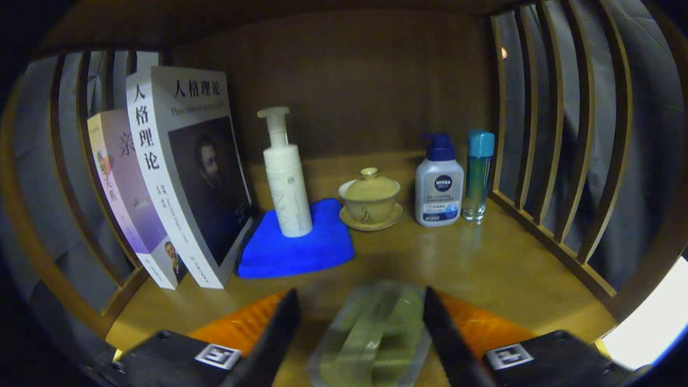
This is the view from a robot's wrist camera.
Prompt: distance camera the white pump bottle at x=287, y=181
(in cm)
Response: I'd say 29.2 cm.

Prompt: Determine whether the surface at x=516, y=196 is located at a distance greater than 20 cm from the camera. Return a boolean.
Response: True

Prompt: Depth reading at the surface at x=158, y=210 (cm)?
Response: It's roughly 20.1 cm from the lens.

